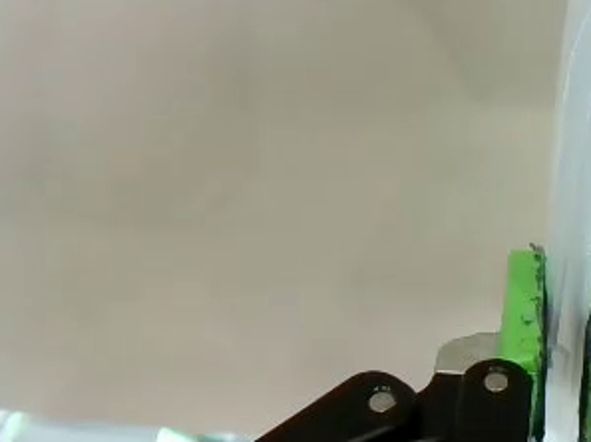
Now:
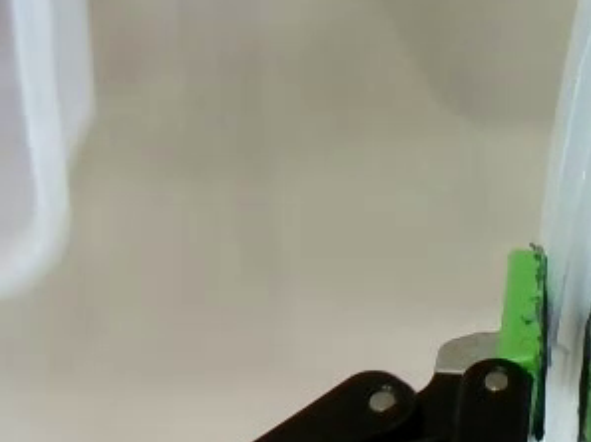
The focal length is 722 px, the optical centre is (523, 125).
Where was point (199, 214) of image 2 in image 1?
[173, 24]
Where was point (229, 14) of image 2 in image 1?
out of view
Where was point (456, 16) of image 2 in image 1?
out of view
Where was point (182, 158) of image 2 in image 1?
out of view
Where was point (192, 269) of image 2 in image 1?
[160, 91]
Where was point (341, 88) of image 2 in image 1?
out of view
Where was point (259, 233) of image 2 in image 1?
[236, 48]
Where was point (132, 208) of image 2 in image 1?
[102, 18]
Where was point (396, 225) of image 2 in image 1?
[387, 43]
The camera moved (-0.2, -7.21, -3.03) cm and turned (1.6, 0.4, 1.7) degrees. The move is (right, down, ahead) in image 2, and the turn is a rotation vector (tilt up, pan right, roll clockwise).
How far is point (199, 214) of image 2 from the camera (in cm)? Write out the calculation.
In image 1: (173, 24)
Lens distortion: too large to triangulate
Depth by eye ~ 31.2 cm
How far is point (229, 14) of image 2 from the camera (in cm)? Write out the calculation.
In image 1: out of view, so can't triangulate
Depth by eye ~ 28.6 cm
